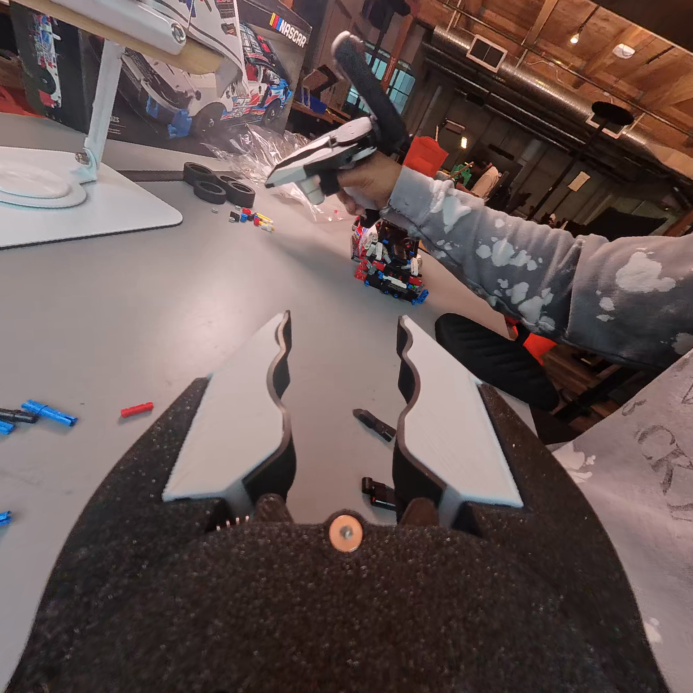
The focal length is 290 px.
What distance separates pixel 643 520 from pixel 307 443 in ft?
0.742

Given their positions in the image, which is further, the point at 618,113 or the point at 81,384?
the point at 618,113

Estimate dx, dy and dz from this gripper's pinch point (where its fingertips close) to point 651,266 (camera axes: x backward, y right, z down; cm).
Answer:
(-15.7, 32.5, -7.0)

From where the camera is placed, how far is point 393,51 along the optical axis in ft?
16.113

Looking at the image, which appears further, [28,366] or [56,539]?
[28,366]

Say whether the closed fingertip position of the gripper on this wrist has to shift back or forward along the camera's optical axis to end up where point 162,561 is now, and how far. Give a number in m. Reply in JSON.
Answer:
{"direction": "back", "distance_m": 0.102}

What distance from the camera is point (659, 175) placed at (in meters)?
4.819

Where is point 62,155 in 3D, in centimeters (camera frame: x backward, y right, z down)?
(-33.9, -33.1, -22.2)

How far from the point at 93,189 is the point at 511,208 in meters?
3.246

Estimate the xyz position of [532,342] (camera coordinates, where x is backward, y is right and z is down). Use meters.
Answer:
(-1.895, 1.210, -0.027)

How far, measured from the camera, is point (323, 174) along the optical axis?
374mm

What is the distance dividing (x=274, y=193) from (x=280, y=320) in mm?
525

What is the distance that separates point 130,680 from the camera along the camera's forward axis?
0.037 meters

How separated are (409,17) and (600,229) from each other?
5.974m

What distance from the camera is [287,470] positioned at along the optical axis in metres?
0.073

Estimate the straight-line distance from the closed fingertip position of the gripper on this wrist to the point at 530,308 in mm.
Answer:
357

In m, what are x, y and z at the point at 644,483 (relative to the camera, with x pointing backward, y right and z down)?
(-0.203, 0.208, 0.096)

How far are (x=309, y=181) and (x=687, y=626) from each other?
49.3 centimetres

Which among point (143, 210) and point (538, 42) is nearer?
point (143, 210)

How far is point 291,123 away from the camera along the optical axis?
3.240 metres

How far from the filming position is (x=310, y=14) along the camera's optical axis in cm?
408.8

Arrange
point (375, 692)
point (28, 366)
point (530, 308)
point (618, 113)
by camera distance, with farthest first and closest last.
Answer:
point (618, 113), point (530, 308), point (28, 366), point (375, 692)

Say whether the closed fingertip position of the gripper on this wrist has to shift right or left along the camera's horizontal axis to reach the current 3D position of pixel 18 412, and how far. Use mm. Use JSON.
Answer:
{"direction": "left", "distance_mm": 163}

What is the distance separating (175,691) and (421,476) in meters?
0.052

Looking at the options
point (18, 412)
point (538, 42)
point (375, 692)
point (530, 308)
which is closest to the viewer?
point (375, 692)

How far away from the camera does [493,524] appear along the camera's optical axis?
2.24 inches

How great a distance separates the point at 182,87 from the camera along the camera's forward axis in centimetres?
46.5
